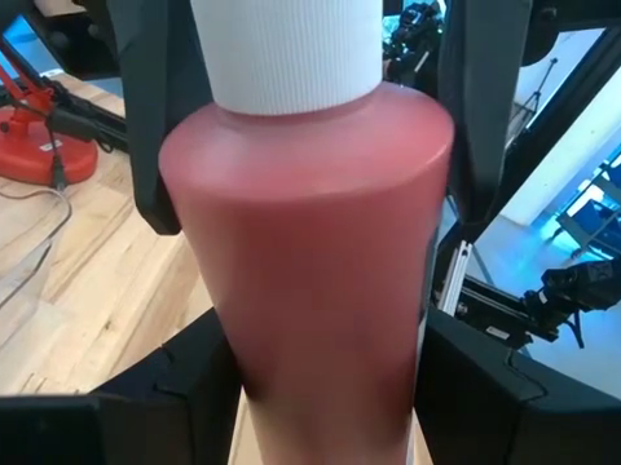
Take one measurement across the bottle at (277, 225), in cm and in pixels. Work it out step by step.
Real size ≈ 4.1 cm
Edge pixels: (177, 211), (429, 247)
Apparent size = √((429 − 177)² + (247 − 211)²) = 255 px
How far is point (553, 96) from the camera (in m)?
0.577
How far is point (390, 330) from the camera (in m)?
0.073
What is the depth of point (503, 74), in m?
0.071
